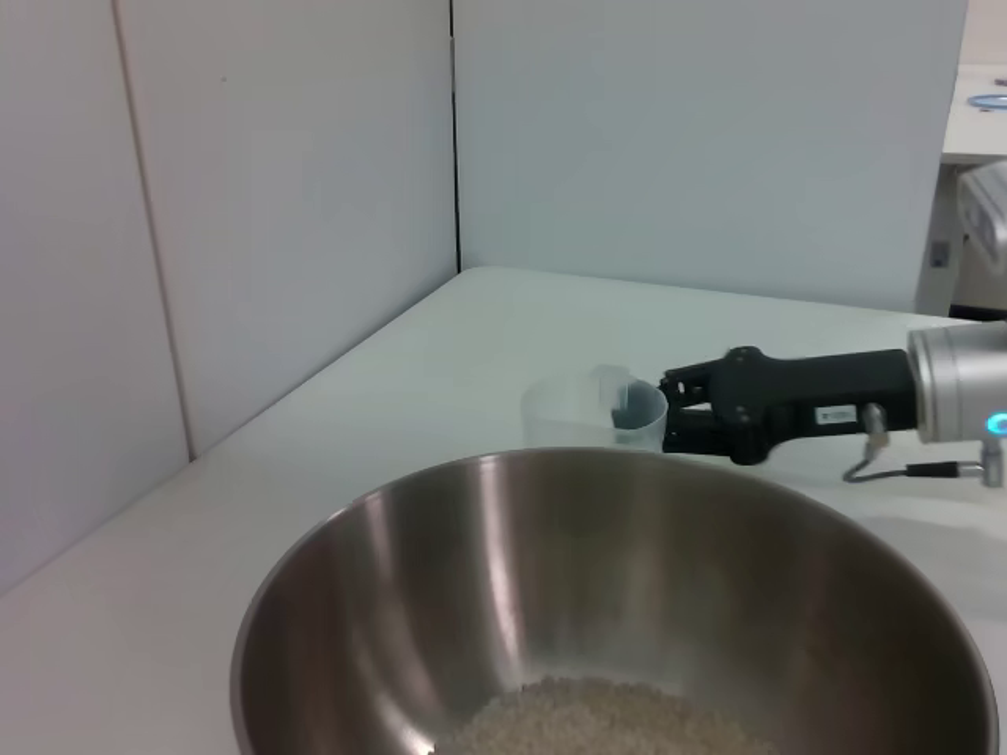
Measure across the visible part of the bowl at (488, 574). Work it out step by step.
Actual span ≈ 21.8 cm
Edge pixels: (252, 601), (944, 601)
Span in pixels = 944 - 252 = 692 px
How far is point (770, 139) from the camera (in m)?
0.76
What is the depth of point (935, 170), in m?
0.73
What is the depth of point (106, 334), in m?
0.49
